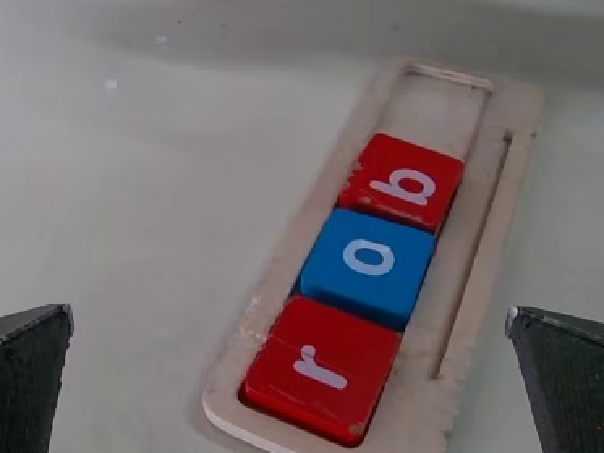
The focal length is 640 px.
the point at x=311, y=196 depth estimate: 19.7 cm
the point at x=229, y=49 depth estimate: 25.3 cm
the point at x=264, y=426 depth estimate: 14.8 cm
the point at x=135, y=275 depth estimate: 18.1 cm
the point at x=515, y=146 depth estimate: 21.6 cm
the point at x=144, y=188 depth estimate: 20.3 cm
